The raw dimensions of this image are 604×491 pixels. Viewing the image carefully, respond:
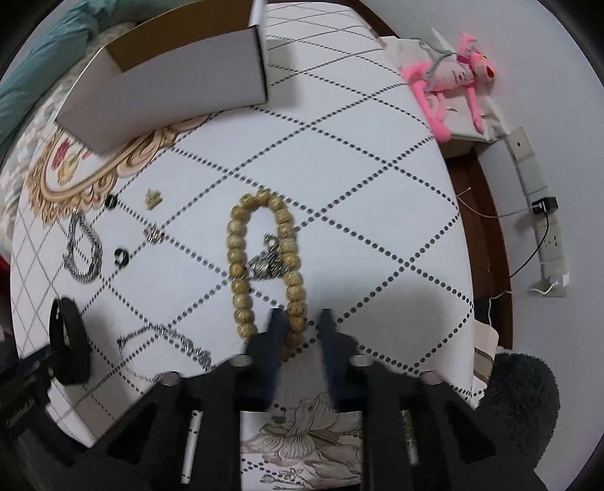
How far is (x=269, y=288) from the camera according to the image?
0.13 m

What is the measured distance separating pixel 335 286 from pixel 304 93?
14.8 cm

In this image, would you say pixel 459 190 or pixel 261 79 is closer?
pixel 261 79

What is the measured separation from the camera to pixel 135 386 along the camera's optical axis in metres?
0.12

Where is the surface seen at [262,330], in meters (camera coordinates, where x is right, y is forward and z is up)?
(-0.022, 0.128, -0.042)

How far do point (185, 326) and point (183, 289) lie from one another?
2.4 cm

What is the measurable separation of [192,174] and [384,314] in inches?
6.07

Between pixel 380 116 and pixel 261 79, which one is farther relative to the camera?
pixel 380 116

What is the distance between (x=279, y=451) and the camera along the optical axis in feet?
0.38

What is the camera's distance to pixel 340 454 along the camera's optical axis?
115 millimetres

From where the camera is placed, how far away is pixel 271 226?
13.6cm

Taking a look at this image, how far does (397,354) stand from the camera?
0.12 m

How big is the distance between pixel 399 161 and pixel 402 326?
0.11m

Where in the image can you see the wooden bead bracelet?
(237, 270)

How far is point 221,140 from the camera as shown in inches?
5.71

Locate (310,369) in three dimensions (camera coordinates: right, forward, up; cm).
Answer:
(0.6, 12.5, -6.6)

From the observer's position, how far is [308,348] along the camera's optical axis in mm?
126
